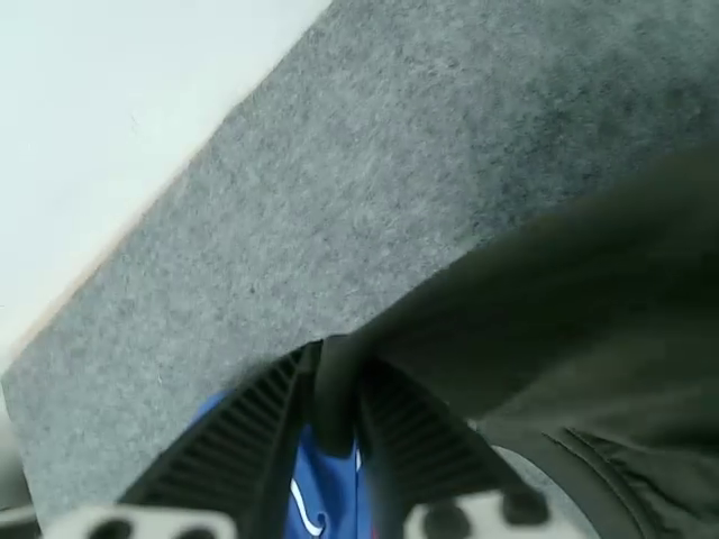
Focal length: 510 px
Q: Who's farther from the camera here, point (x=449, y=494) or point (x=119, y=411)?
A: point (x=119, y=411)
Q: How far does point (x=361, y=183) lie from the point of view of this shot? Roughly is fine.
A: around 33 centimetres
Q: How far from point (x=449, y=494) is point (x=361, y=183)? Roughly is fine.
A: around 27 centimetres
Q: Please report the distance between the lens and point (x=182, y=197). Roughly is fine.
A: around 41 centimetres
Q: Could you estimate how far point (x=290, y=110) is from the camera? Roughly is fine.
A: around 37 centimetres
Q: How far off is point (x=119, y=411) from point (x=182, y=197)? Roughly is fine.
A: around 19 centimetres
